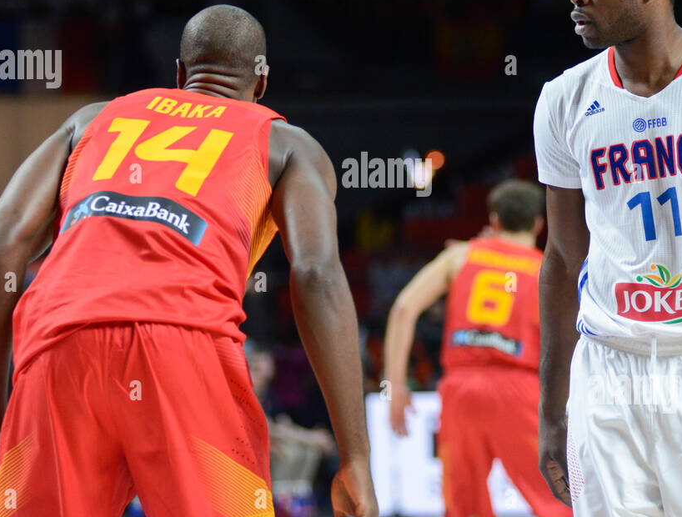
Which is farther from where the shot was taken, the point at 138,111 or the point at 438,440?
the point at 438,440

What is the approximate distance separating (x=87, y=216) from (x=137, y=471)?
1.91 feet

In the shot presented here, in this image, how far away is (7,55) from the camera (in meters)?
14.9

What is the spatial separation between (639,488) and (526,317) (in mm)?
3322

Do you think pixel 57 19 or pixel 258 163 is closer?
pixel 258 163

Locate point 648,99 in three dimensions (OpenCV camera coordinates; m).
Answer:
(0.74, -0.38, 3.09)

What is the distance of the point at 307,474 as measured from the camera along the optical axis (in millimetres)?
9725

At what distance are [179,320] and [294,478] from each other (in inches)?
276

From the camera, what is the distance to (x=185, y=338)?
2773mm

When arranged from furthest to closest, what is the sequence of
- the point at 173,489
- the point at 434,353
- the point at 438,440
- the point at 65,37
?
1. the point at 65,37
2. the point at 434,353
3. the point at 438,440
4. the point at 173,489

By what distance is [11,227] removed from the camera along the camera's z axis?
117 inches

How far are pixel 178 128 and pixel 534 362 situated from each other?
3589 mm

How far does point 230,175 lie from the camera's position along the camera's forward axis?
9.65ft

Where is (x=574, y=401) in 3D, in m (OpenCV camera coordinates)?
(0.57, 0.35, 3.14)

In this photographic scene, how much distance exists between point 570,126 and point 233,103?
0.86 m

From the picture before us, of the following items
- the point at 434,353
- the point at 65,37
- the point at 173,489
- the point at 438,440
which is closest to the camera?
the point at 173,489

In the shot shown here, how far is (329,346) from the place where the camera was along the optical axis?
2.82 metres

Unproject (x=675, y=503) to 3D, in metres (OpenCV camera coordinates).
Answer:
(0.76, 0.56, 2.93)

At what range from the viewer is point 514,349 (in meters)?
6.27

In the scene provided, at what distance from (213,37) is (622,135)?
1.04 m

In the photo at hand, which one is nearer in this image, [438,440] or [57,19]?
[438,440]

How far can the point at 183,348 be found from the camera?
2.76 metres

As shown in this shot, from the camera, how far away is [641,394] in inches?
118
